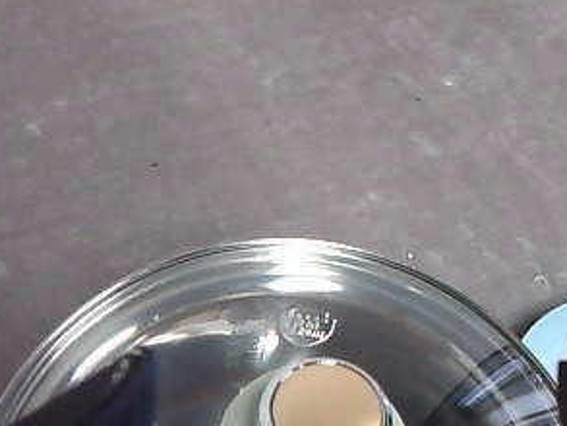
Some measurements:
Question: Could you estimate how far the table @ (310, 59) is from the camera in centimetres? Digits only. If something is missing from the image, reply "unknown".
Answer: 73.0

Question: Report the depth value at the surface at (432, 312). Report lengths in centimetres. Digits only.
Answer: 41.0

